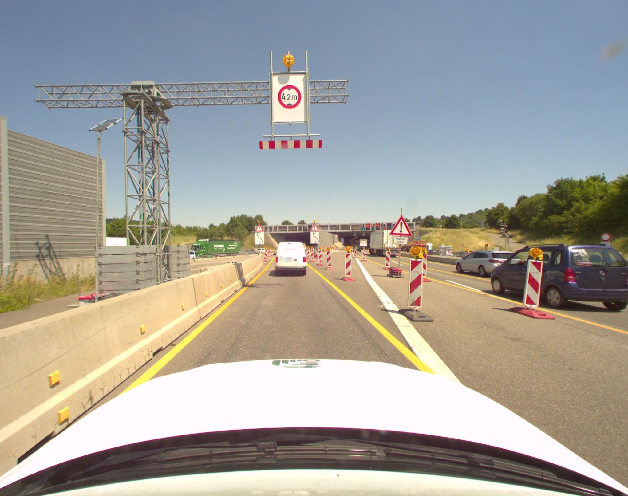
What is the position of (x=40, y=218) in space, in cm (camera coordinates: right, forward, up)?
(-1072, 1082, 111)

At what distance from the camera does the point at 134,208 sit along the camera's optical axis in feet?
29.2

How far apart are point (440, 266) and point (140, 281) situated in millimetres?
23188

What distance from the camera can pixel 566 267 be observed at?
7952mm

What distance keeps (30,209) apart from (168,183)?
555 centimetres

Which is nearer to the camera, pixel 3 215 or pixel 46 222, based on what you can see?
pixel 3 215

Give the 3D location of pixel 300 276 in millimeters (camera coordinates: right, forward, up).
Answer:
(-804, 15813, -1475)

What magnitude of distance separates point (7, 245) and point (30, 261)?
37.9 inches

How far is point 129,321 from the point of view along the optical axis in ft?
11.6

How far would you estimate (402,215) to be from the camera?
15.6 metres

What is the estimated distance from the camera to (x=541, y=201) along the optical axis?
74626 mm

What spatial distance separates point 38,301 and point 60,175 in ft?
20.7

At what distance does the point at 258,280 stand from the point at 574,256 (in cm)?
1123

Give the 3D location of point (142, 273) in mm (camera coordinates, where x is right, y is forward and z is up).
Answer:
(-4656, 7679, -668)

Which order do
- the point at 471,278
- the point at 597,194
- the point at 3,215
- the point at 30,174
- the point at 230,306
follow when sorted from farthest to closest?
1. the point at 597,194
2. the point at 471,278
3. the point at 30,174
4. the point at 3,215
5. the point at 230,306

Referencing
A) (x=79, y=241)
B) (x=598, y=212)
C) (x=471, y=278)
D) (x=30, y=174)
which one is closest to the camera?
(x=30, y=174)

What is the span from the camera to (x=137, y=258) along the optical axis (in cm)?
767

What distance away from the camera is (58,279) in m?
10.9

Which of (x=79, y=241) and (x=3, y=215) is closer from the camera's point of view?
(x=3, y=215)

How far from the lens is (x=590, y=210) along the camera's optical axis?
2020 inches

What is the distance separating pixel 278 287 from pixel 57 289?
7673 mm

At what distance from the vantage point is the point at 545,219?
201ft
